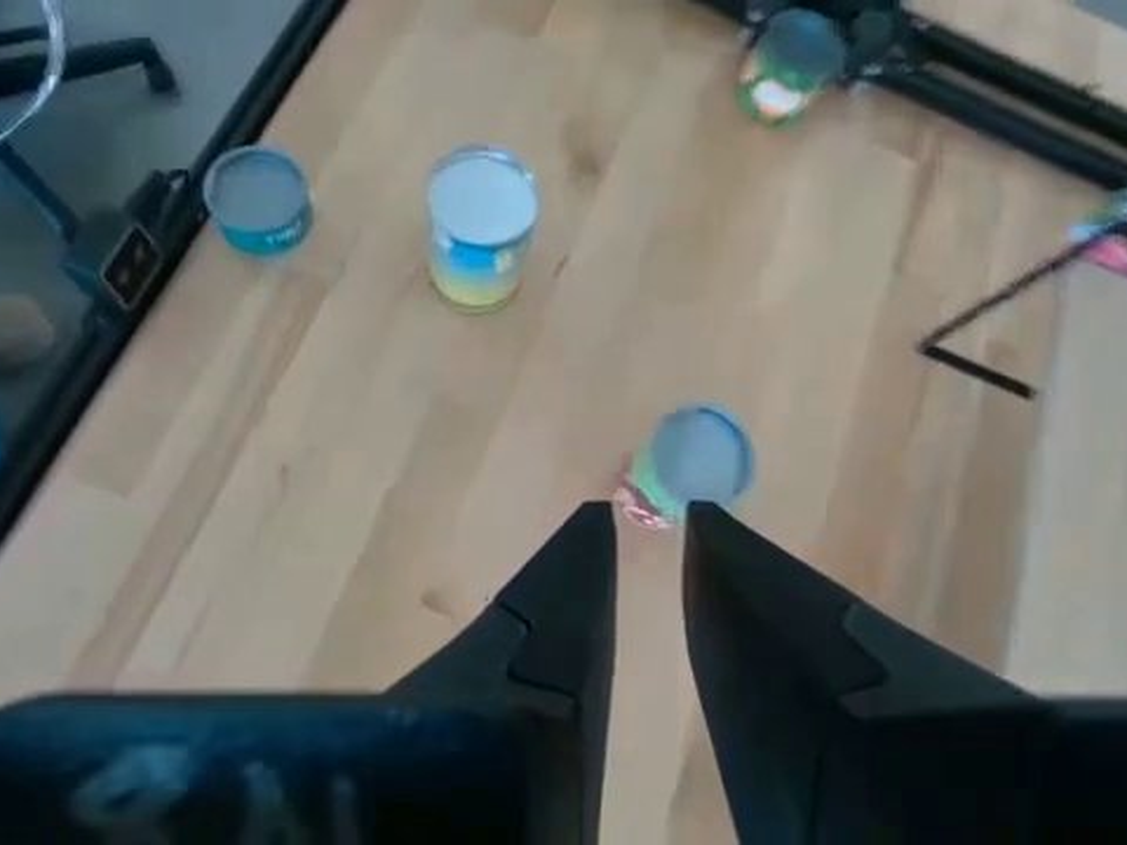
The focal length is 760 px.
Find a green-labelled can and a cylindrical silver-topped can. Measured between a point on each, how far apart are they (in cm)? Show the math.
Green-labelled can: at (794, 57), depth ≈ 57.3 cm
Cylindrical silver-topped can: at (482, 188), depth ≈ 45.0 cm
Offset across the image ≈ 26.4 cm
Depth offset = 57.3 - 45.0 = 12.3 cm
Distance = √(offset across the image² + depth offset²) = √(26.4² + 12.3²) = 29.1 cm
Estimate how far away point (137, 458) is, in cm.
46.3
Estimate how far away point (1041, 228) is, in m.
0.637
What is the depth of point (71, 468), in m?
0.456
